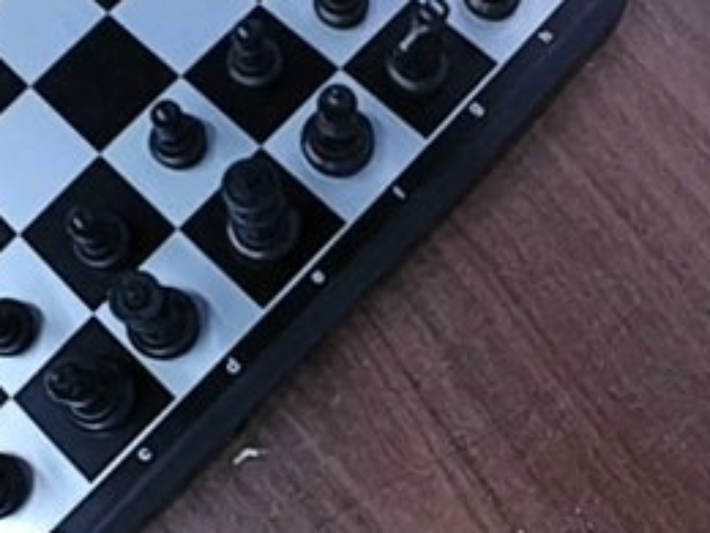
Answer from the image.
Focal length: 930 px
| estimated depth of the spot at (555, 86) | 25.7 centimeters |
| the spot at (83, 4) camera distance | 25.8 centimeters |
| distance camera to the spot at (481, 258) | 25.8 centimeters |
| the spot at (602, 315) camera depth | 25.4 centimeters |
